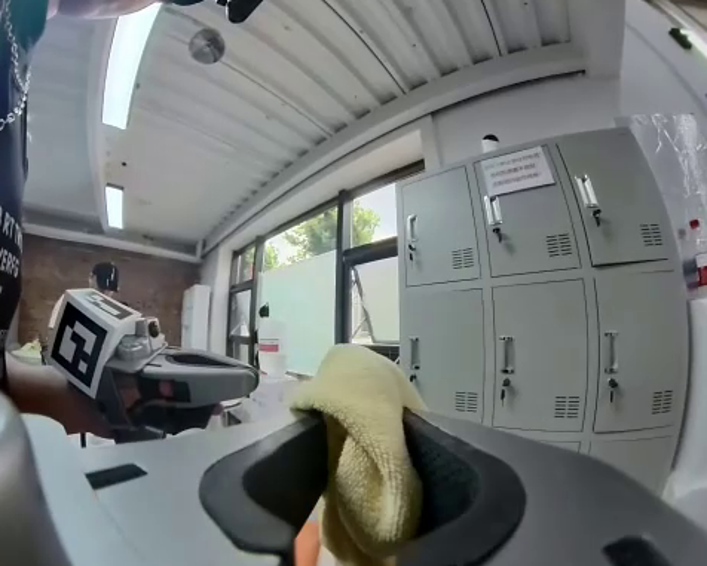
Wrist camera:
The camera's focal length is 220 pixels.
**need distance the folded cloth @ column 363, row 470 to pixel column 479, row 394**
2.2 ft

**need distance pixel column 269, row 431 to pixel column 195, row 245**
17.3 ft

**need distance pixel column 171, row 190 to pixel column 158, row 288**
7.4 ft

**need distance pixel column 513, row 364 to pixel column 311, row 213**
8.2 ft

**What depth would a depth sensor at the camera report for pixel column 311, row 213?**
8.5 ft

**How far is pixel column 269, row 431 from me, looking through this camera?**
0.2 ft

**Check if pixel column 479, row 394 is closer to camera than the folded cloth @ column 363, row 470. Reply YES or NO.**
NO

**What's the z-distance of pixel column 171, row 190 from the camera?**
7.9 ft

